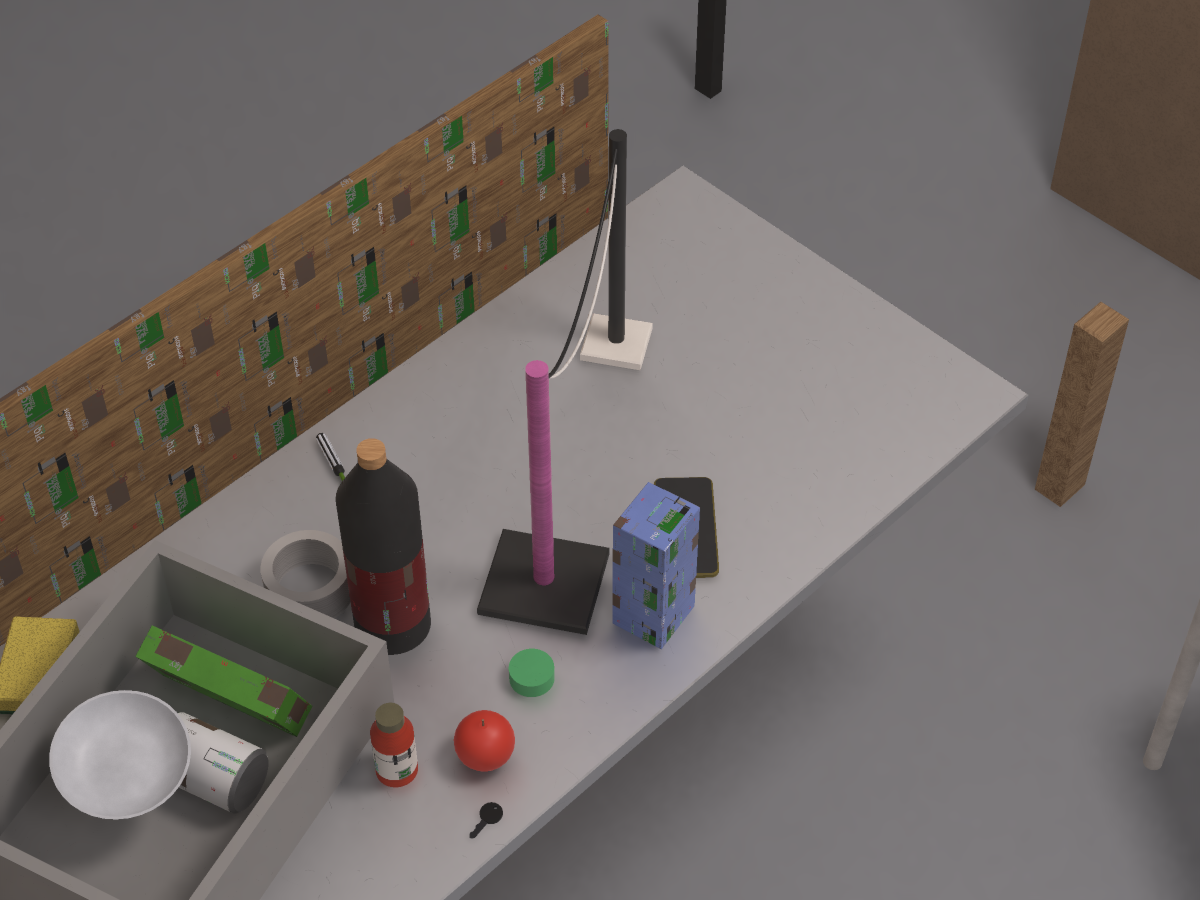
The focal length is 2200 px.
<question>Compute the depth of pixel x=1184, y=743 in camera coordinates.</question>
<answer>3.23 m</answer>
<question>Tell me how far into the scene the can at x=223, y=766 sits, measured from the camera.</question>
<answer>2.31 m</answer>
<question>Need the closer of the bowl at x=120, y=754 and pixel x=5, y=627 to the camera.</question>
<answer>the bowl at x=120, y=754</answer>
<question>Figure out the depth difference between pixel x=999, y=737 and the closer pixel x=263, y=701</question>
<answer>0.89 m</answer>
